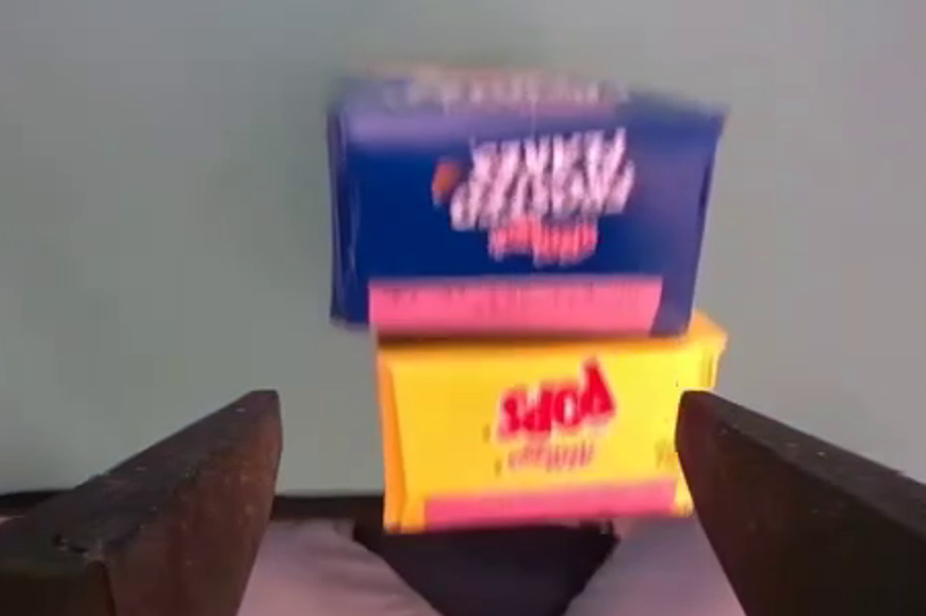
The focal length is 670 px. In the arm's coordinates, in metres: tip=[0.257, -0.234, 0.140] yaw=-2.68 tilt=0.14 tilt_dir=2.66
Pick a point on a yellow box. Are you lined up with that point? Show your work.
Yellow box: pixel (550, 422)
Going straight down, the gripper lands at: (456, 319)
Offset right in the picture ≈ 0.019 m
Offset up in the picture ≈ -0.022 m
Picture right, in the arm's axes = (cos(yaw), sin(yaw)) = (cos(-2.68), sin(-2.68)) = (-0.895, -0.445)
Picture up, in the arm's axes = (-sin(yaw), cos(yaw)) = (0.445, -0.895)
Move = offset right × picture right + offset up × picture up = 0.019 × (-0.895, -0.445) + (-0.022) × (0.445, -0.895) = (-0.027, 0.011) m
Target = tip + move = (0.257, -0.234) + (-0.027, 0.011) = (0.230, -0.223) m
Distance to move = √((-0.027)² + 0.011²) = 0.029 m
Lined up (within 0.02 m)? 0.029 ≥ 0.02, so no
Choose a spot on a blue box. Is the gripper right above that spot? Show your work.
Blue box: pixel (523, 199)
Going straight down, the gripper lands at: (456, 319)
Offset right in the picture ≈ 0.012 m
Offset up in the picture ≈ 0.025 m
Picture right, in the arm's axes = (cos(yaw), sin(yaw)) = (cos(-2.68), sin(-2.68)) = (-0.895, -0.445)
Picture up, in the arm's axes = (-sin(yaw), cos(yaw)) = (0.445, -0.895)
Move = offset right × picture right + offset up × picture up = 0.012 × (-0.895, -0.445) + 0.025 × (0.445, -0.895) = (0.000, -0.028) m
Target = tip + move = (0.257, -0.234) + (0.000, -0.028) = (0.257, -0.262) m
Distance to move = √(0.000² + (-0.028)²) = 0.028 m
Lined up (within 0.02 m)? 0.028 ≥ 0.02, so no
